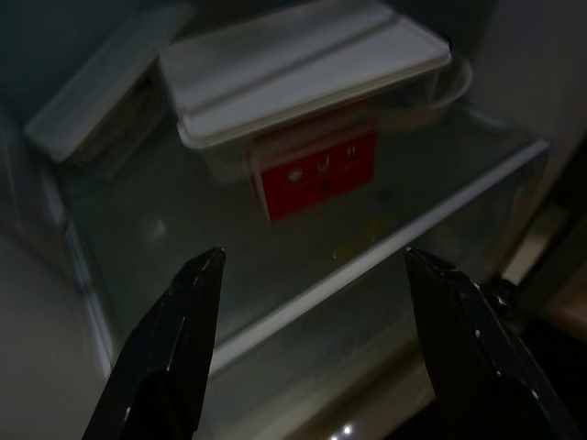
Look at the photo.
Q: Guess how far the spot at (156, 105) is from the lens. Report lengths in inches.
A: 14.9 in.
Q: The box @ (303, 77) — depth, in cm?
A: 26.9 cm.
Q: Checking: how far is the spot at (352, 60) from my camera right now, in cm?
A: 28.0 cm.
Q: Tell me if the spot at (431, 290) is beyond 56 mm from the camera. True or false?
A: True.
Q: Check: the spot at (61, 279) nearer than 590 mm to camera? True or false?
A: True.
